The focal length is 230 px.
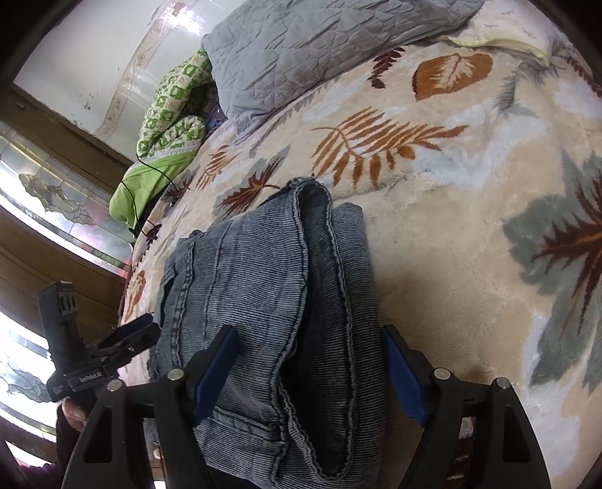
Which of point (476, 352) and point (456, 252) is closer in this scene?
point (476, 352)

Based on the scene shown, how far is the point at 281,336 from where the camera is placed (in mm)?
112

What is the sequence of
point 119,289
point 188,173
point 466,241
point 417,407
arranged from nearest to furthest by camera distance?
1. point 417,407
2. point 466,241
3. point 188,173
4. point 119,289

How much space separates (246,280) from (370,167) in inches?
5.18

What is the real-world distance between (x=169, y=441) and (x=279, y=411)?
6.5 cm

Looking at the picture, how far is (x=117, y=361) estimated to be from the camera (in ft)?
0.440

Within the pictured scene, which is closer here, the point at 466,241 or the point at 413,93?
the point at 466,241

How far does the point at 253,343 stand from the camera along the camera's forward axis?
0.115 m

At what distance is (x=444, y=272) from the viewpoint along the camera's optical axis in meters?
0.110

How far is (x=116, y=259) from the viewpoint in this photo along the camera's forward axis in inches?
33.94

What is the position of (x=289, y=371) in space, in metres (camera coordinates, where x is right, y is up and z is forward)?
(-0.008, -0.053, 0.106)

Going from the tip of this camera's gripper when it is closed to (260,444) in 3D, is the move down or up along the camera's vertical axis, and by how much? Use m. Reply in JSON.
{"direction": "down", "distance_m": 0.058}

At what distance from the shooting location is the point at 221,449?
9.8cm

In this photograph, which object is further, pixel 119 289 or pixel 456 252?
pixel 119 289

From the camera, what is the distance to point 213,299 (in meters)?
0.142

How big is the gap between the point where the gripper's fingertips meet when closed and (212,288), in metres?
0.070

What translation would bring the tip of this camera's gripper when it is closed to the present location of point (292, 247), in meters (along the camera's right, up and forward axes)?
(-0.008, 0.047, 0.002)

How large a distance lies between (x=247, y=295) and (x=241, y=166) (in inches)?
11.84

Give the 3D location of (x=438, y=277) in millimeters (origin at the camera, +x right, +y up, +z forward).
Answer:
(72, -7, 111)

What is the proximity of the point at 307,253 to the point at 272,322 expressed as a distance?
42 millimetres

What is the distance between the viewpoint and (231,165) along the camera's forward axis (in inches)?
15.53

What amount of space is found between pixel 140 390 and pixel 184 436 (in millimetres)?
34

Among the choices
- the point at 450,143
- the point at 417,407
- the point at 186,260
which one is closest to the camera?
the point at 417,407

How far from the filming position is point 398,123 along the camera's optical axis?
183mm

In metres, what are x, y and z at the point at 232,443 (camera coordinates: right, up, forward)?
(-0.042, -0.102, 0.098)

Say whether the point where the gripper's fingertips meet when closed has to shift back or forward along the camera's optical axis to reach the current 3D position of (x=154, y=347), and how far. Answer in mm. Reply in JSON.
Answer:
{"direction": "forward", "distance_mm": 40}

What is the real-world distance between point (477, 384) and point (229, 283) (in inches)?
5.66
